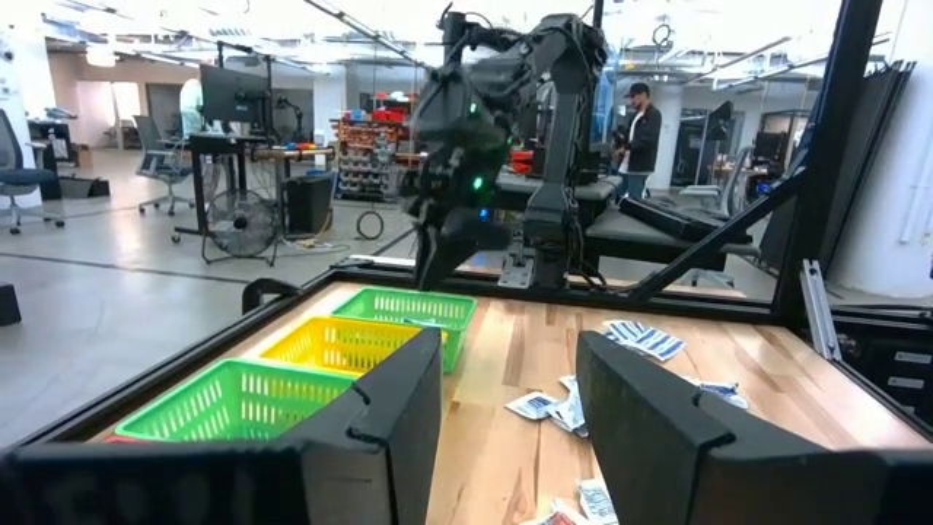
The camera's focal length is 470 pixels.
**Question:** In the camera's view, shifting the gripper which way, right or left, would widen the sideways gap to the white packet seen at x=532, y=403?
**Answer:** left

**Question:** To push the green basket seen at x=244, y=400 off the nearer of the photo's left and right edges, which side of it do I poke, left or right?
**Answer:** right

